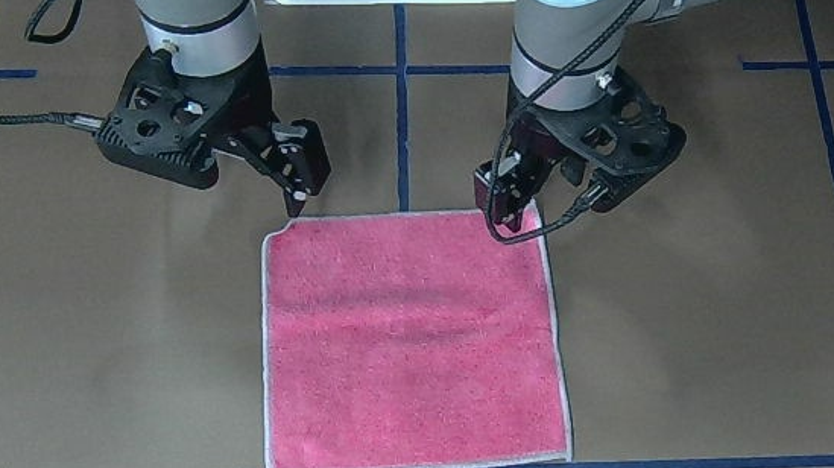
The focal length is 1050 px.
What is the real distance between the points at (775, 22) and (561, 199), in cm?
30.2
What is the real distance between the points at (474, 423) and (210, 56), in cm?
34.3
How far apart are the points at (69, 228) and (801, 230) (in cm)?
64.9
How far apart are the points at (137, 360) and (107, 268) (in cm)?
9.3
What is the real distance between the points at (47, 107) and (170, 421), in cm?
33.5
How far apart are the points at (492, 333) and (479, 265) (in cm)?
6.7
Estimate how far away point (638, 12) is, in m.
0.667
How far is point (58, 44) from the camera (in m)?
0.970
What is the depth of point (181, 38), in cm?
68.4
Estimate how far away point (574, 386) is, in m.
0.871
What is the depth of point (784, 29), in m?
1.031
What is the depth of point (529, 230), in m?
0.917
